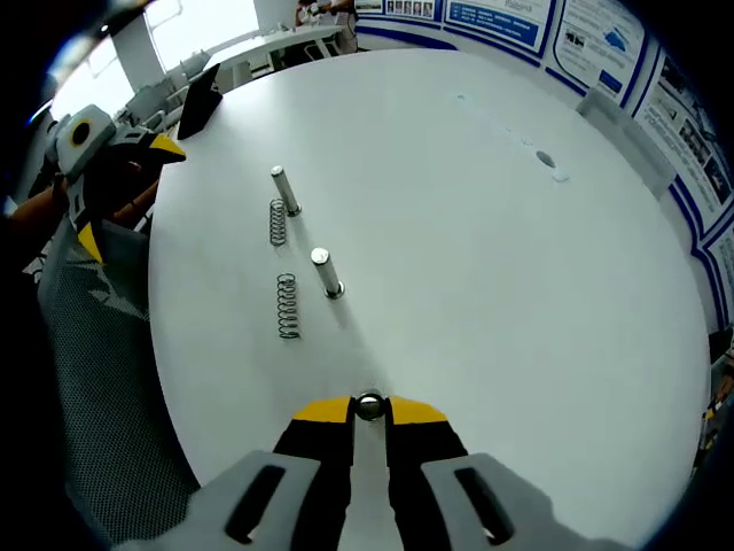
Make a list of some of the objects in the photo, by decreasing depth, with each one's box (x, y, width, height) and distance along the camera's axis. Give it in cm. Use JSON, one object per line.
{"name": "metal spring", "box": [270, 199, 17, 48], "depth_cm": 22.5}
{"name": "white table", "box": [149, 51, 559, 493], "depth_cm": 22.1}
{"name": "metal spring", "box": [278, 273, 22, 66], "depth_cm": 19.7}
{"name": "metal pin", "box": [311, 248, 33, 50], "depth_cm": 18.4}
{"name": "metal pin", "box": [271, 165, 31, 52], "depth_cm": 18.0}

